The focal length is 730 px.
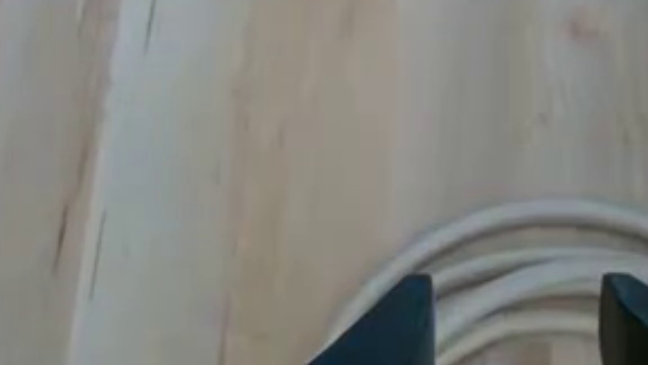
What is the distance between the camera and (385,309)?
9.3 centimetres

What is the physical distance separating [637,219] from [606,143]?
0.023 meters

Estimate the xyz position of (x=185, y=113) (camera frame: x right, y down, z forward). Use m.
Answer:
(-0.039, -0.020, 0.229)

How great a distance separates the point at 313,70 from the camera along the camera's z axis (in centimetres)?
22.0

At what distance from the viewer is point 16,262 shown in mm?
234

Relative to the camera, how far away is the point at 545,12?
0.669ft

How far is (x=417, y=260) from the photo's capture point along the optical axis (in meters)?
0.195

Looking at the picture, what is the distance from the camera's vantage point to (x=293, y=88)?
22.1cm

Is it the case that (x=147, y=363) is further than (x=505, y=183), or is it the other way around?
(x=147, y=363)

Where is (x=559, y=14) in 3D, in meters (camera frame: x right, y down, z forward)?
(0.067, -0.048, 0.202)

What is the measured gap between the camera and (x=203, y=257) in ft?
0.712

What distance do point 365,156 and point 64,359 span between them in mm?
102

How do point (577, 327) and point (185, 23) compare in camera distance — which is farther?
point (185, 23)

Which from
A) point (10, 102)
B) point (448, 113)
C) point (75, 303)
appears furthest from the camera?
point (10, 102)

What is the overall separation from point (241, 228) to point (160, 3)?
0.258 ft

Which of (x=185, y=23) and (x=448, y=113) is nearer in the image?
(x=448, y=113)

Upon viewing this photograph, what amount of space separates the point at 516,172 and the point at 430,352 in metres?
0.115

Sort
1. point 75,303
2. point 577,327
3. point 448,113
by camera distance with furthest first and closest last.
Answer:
point 75,303, point 448,113, point 577,327

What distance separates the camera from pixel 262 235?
21.3 cm

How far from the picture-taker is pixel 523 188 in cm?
19.3

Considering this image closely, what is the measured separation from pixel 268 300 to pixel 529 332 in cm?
7.2

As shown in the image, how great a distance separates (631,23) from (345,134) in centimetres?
8.7

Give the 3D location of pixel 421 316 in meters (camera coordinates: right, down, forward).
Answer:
(0.012, 0.016, 0.089)
